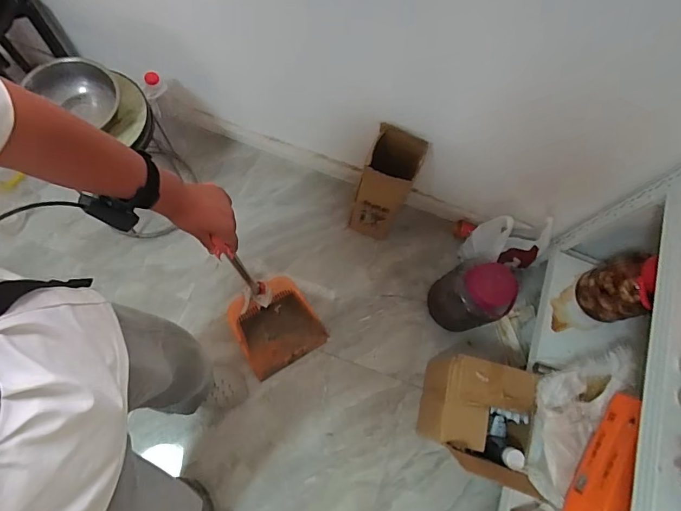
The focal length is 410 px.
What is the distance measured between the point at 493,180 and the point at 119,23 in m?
1.24

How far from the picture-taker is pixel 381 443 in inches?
51.61

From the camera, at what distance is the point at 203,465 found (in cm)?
123.5

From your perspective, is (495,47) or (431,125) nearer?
(495,47)

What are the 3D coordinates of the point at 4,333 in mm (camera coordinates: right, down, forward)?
(-314, 73, 386)

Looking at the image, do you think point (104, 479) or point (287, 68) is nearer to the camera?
point (104, 479)

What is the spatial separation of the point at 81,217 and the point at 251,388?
80.4 cm

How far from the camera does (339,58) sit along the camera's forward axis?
1.10m

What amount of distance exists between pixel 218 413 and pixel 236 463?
0.517 ft

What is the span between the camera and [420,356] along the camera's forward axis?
55.29 inches

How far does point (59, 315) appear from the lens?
17.66 inches

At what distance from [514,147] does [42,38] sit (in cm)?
148.5

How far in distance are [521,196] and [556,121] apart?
0.26 m

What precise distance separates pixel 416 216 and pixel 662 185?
0.77 meters

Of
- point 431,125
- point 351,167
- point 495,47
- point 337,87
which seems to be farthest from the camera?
point 351,167

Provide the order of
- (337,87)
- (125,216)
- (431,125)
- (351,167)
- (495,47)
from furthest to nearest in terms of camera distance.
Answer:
(351,167), (431,125), (337,87), (495,47), (125,216)

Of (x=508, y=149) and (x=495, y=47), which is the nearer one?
(x=495, y=47)

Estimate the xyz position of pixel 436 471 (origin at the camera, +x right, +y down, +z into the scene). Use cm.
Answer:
(30.1, 67.9, 130.1)

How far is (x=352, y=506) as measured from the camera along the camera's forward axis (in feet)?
4.13

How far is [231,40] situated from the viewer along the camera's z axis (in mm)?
1093

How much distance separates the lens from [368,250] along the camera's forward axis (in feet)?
4.93

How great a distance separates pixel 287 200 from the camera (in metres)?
1.55

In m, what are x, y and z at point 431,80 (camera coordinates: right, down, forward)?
(0.260, -0.501, 1.186)
